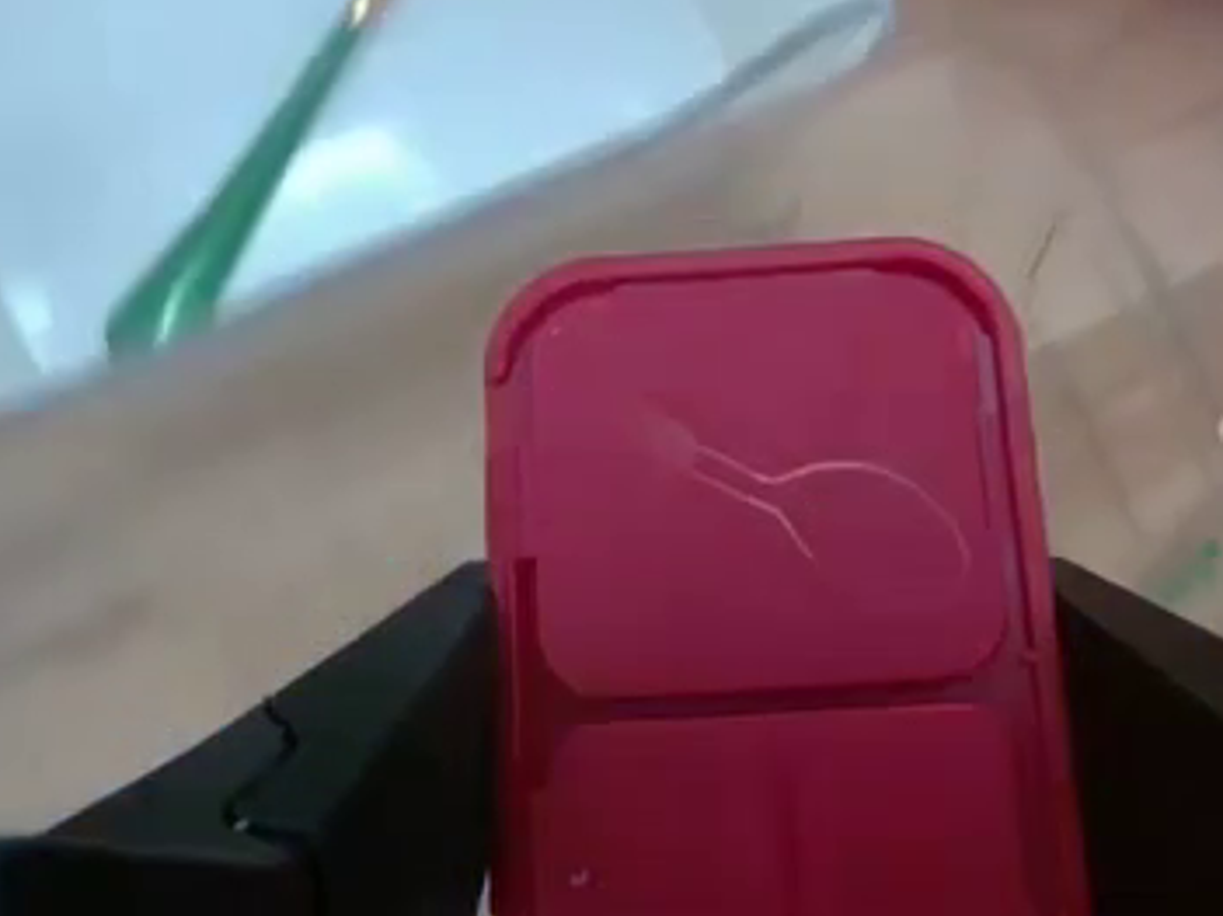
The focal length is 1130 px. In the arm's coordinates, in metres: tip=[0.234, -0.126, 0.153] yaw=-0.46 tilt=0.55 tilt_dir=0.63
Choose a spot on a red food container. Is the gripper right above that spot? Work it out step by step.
Red food container: at (764, 614)
Where the gripper would land: (777, 611)
Offset right in the image ≈ -0.008 m
Offset up in the image ≈ 0.001 m
Image right, in the arm's axes = (cos(yaw), sin(yaw)) = (cos(-0.46), sin(-0.46)) = (0.896, -0.444)
Image up, in the arm's axes = (-sin(yaw), cos(yaw)) = (0.444, 0.896)
Move = offset right × image right + offset up × image up = -0.008 × (0.896, -0.444) + 0.001 × (0.444, 0.896) = (-0.007, 0.004) m
New position = tip + move = (0.234, -0.126) + (-0.007, 0.004) = (0.227, -0.122) m
Length of the move = √((-0.007)² + 0.004²) = 0.008 m
Lined up (within 0.02 m)? 0.008 < 0.02, so yes
